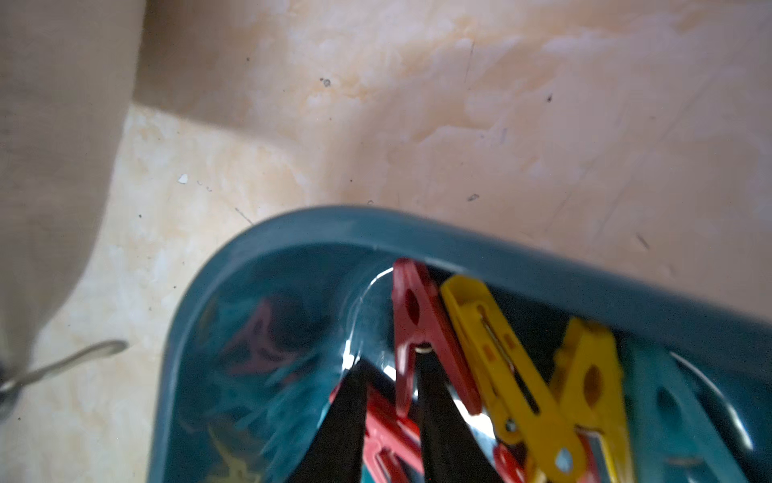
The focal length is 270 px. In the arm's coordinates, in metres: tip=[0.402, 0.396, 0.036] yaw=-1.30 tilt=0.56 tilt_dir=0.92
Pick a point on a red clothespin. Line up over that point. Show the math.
Red clothespin: at (413, 309)
Where the gripper would land: (406, 385)
Error right in the picture ≈ 0.003 m
Error up in the picture ≈ 0.027 m
Picture right, in the arm's axes = (cos(yaw), sin(yaw)) = (cos(-1.30), sin(-1.30)) = (0.267, -0.964)
Picture up, in the arm's axes = (-sin(yaw), cos(yaw)) = (0.964, 0.267)
Move = error right × picture right + error up × picture up = 0.003 × (0.267, -0.964) + 0.027 × (0.964, 0.267) = (0.027, 0.004) m
New position = tip + move = (0.402, 0.396) + (0.027, 0.004) = (0.429, 0.400) m
Distance to move = √(0.027² + 0.004²) = 0.027 m
Lined up to begin with (within 0.02 m)? 0.027 ≥ 0.02, so no
